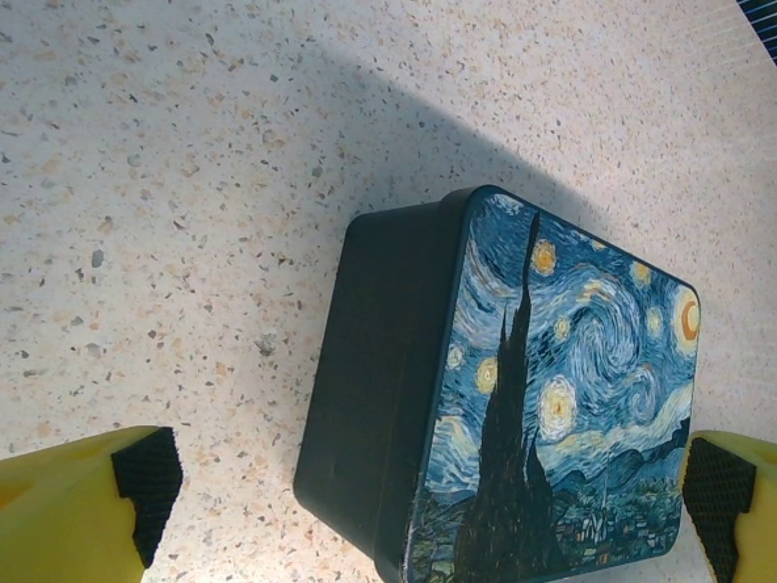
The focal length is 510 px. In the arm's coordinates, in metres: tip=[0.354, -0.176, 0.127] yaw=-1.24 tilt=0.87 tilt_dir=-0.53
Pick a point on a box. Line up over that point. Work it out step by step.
Box: pixel (524, 386)
Spot straight below the gripper: (210, 375)
Error right in the picture ~ 0.078 m
Error up in the picture ~ -0.003 m
Picture right, in the arm's axes = (cos(yaw), sin(yaw)) = (cos(-1.24), sin(-1.24)) = (0.325, -0.946)
Picture up, in the arm's axes = (-sin(yaw), cos(yaw)) = (0.946, 0.325)
Move = error right * picture right + error up * picture up = 0.078 * (0.325, -0.946) + (-0.003) * (0.946, 0.325) = (0.023, -0.075) m
Goal = tip + move = (0.354, -0.176) + (0.023, -0.075) = (0.377, -0.251) m
Length of the move = sqrt(0.023**2 + (-0.075)**2) = 0.078 m
Lined up before the move (within 0.02 m)? 0.078 >= 0.02, so no
